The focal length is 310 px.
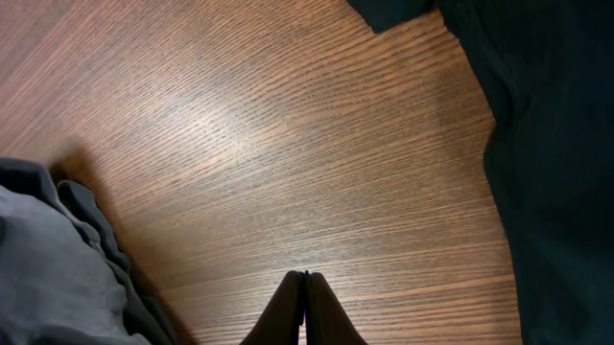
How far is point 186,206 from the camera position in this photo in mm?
244

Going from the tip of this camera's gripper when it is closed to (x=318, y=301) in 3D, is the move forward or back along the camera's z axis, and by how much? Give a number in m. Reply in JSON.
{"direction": "back", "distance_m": 0.025}

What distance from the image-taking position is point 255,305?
25.1 cm

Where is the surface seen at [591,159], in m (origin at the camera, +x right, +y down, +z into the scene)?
(0.128, -0.005, 0.137)

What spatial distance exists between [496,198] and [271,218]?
0.450 ft

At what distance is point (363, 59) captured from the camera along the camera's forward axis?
165mm

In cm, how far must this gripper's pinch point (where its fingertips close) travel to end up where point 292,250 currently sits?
12.8

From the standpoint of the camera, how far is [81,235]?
11.24 inches

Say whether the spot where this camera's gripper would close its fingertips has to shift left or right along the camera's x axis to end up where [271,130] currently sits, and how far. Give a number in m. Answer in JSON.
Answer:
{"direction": "left", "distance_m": 0.021}

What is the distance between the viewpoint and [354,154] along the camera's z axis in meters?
0.18

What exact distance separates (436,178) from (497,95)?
0.05m

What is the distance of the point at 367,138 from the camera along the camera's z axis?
0.18m

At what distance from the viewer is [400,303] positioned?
204 mm

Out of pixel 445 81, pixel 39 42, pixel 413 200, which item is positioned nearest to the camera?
pixel 445 81

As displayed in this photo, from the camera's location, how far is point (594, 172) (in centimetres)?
13.8

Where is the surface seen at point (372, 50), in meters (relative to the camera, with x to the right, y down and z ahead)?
(0.036, -0.063, 0.162)

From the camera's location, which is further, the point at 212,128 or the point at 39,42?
the point at 39,42

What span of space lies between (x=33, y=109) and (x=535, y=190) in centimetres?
38.1

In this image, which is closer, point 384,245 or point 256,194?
point 384,245

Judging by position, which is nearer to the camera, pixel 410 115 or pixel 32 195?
pixel 410 115

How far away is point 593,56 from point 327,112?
120 mm

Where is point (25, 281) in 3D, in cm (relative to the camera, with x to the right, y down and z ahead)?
(-25.0, 9.9, 27.6)

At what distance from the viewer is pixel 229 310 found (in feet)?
0.87

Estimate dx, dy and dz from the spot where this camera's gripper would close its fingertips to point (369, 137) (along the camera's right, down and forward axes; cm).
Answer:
(3.7, -5.4, 8.2)

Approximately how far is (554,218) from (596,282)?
1.46 inches

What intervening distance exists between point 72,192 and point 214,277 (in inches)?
6.00

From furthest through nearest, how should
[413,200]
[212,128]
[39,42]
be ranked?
[39,42]
[212,128]
[413,200]
